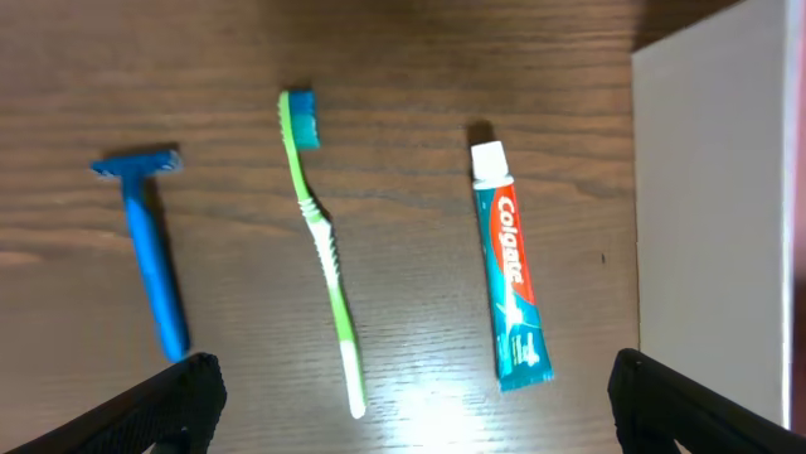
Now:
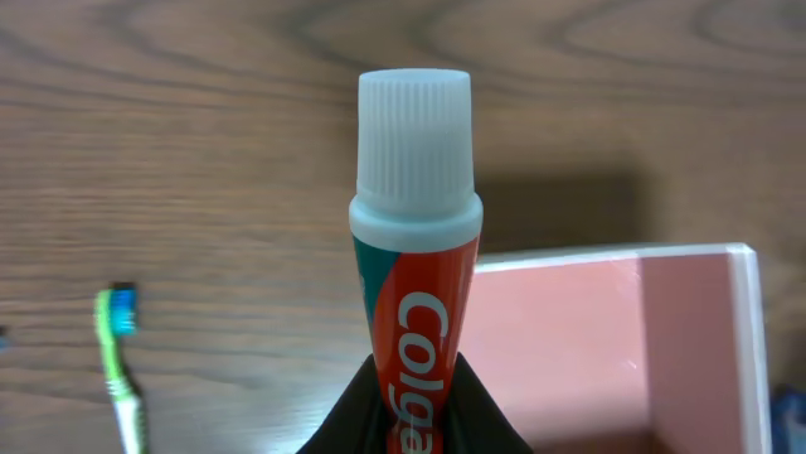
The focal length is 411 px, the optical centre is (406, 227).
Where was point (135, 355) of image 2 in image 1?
[317, 176]
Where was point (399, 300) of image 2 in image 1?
moved
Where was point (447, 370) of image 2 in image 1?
on the gripper
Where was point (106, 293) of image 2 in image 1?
[285, 96]
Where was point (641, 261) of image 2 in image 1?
out of view
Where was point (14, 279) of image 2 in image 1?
[182, 87]
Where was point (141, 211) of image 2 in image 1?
out of view
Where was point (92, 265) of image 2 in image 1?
[262, 68]
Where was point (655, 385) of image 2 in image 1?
out of view
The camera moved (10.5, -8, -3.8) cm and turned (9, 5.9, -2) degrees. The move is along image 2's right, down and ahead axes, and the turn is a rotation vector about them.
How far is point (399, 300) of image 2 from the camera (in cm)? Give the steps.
Match in image 1: it moved, so can't triangulate
Estimated depth ≈ 6.2 cm
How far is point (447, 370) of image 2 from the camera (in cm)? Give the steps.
Match in image 1: it moves with the camera, so can't triangulate
Estimated depth ≈ 6.9 cm
